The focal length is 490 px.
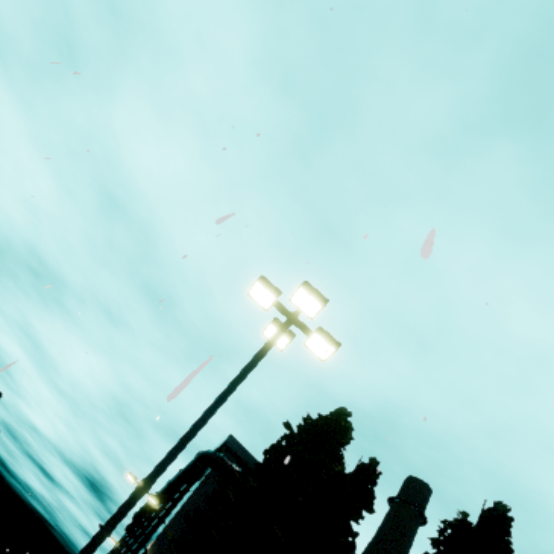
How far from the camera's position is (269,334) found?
12315 mm

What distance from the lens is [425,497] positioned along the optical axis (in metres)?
43.8

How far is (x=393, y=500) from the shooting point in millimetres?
43889

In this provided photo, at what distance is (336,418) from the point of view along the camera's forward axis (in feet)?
76.0

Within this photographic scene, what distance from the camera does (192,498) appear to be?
29.9 meters

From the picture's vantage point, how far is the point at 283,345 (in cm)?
1224

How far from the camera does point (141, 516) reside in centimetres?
5160
